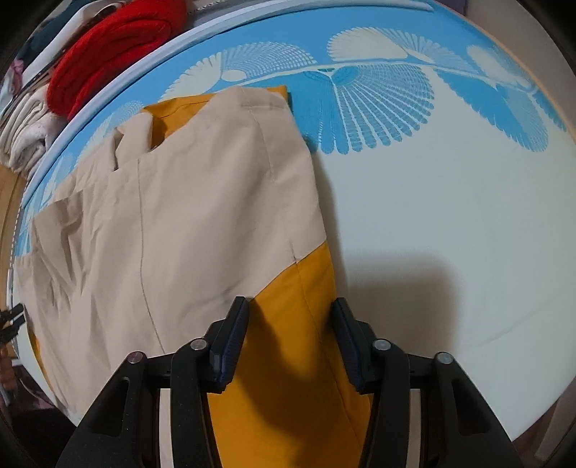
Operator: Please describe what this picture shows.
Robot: A beige and mustard-yellow garment lies on a board with a blue and white patterned cover, with black gripper fingers in the foreground and a red item among other textiles in the upper left.
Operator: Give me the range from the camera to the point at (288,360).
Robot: 10.9 centimeters
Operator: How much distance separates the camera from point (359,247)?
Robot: 16.0 centimeters
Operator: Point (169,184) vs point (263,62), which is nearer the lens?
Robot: point (169,184)
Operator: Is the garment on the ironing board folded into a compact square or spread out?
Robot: Spread out
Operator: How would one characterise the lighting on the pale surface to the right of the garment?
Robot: The surface is well lit, with soft shadows falling across it beside the garment.
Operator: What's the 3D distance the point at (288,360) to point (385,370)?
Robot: 6.1 centimeters
